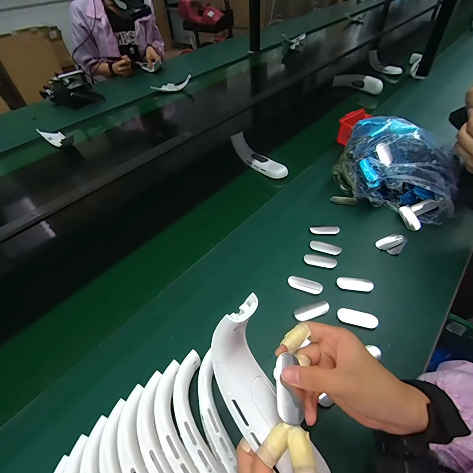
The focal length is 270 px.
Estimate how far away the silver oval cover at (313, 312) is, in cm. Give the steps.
Opposite edges: (294, 317), (329, 306)
Real size ≈ 6.0 cm
Size in pixels = sqrt((329 - 294)^2 + (317 - 306)^2) = 37 px
Distance = focal length * real size / size in pixels = 270 * 6.0 / 37 = 43.8 cm
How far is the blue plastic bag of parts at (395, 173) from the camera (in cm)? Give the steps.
Opposite edges: (334, 164), (454, 206)
Real size ≈ 29.2 cm
Size in pixels = sqrt((454 - 334)^2 + (206 - 164)^2) = 127 px
Distance = focal length * real size / size in pixels = 270 * 29.2 / 127 = 62.1 cm
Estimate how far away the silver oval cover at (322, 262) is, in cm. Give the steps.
Opposite edges: (303, 258), (337, 264)
Real size ≈ 6.5 cm
Size in pixels = sqrt((337 - 303)^2 + (264 - 258)^2) = 35 px
Distance = focal length * real size / size in pixels = 270 * 6.5 / 35 = 50.1 cm
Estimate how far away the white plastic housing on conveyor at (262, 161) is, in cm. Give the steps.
Opposite edges: (231, 136), (283, 178)
Real size ≈ 18.5 cm
Size in pixels = sqrt((283 - 231)^2 + (178 - 136)^2) = 67 px
Distance = focal length * real size / size in pixels = 270 * 18.5 / 67 = 74.6 cm
